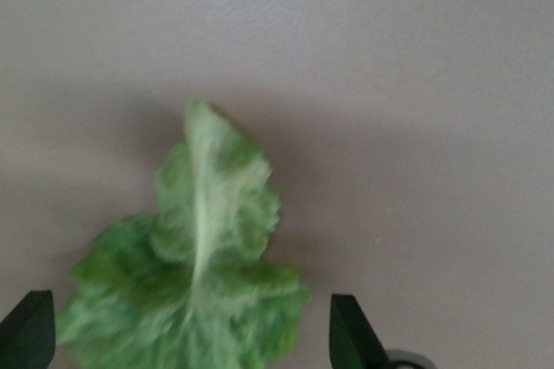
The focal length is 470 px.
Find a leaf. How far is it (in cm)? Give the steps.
Location: (177, 317)
Edge pixels: (117, 223), (293, 346)
Apparent size = sqrt((293 - 117)^2 + (346 - 223)^2) = 215 px
Real size ≈ 11.0 cm
Distance = focal length * real size / apparent size = 470 * 11.0 / 215 = 24.0 cm
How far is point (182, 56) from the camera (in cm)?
22.1
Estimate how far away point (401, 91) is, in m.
0.22
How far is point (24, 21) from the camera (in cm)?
22.0
